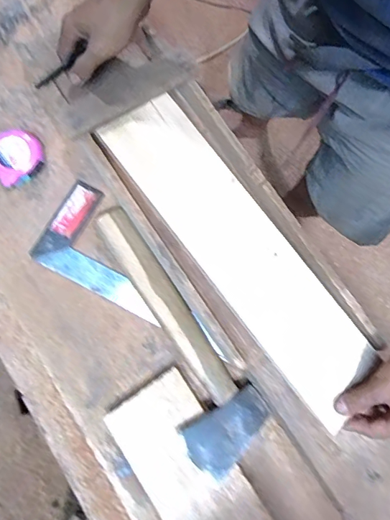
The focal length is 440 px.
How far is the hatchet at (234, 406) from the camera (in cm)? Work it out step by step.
Edges: (120, 207), (226, 476)
Actual span ≈ 37.1 cm
Span in the image = √((226 - 120)² + (476 - 207)²) = 289 px
Distance from the camera = focal length × actual span / span in the image = 440 × 37.1 / 289 = 56.5 cm
